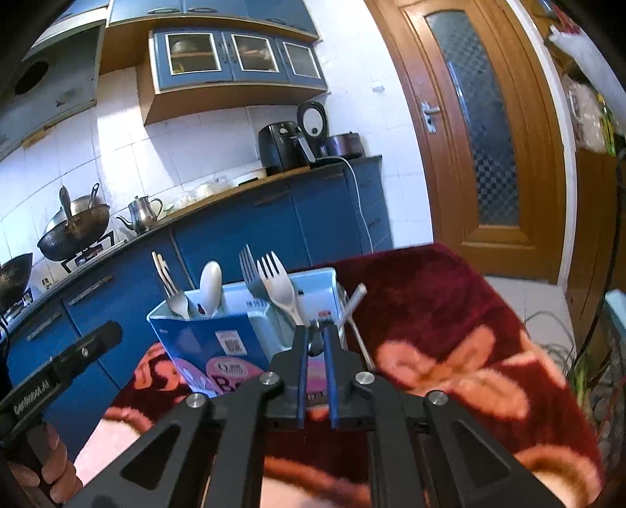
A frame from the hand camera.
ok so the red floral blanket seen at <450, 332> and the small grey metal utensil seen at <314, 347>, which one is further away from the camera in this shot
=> red floral blanket
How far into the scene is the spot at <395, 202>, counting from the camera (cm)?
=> 141.0
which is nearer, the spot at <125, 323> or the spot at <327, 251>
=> spot at <125, 323>
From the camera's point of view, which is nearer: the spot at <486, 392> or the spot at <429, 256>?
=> spot at <486, 392>
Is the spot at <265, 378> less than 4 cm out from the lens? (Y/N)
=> N
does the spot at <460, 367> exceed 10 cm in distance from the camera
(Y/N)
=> Y
